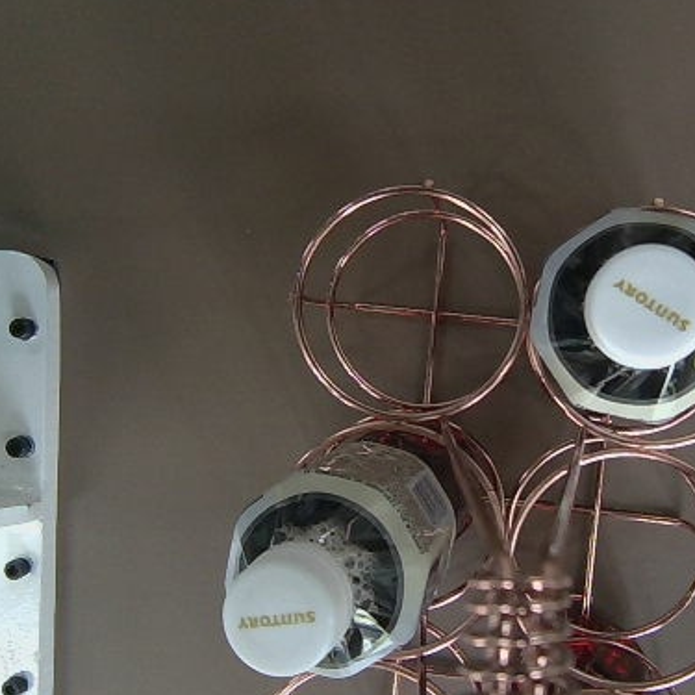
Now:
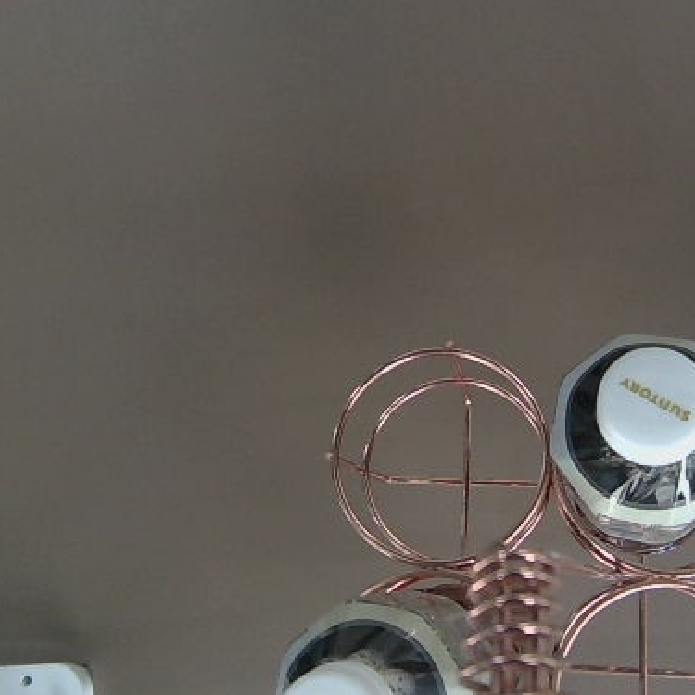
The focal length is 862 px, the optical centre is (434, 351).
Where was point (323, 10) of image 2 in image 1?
out of view
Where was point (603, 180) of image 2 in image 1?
out of view
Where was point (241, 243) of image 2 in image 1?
out of view
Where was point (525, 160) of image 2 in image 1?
out of view
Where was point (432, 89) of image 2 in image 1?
out of view
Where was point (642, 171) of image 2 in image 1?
out of view
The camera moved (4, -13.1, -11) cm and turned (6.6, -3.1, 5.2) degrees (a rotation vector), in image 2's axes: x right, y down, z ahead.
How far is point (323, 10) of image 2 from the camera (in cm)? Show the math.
Same point in image 1: out of view, so can't triangulate
Depth ≈ 58.8 cm
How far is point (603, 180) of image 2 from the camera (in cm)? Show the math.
Same point in image 1: out of view, so can't triangulate
Depth ≈ 54.7 cm
